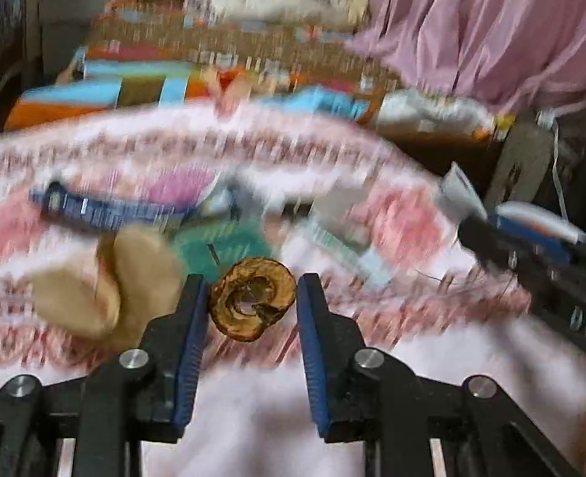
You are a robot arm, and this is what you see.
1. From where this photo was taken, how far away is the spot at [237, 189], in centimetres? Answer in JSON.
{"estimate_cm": 20.8}
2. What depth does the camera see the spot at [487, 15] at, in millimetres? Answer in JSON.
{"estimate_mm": 1043}
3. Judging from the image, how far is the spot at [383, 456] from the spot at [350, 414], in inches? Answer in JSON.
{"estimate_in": 0.7}
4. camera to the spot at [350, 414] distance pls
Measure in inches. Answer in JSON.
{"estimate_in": 2.8}
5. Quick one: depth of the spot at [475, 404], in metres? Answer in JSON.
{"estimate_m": 0.067}
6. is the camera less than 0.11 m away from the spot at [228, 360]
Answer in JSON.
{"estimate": false}
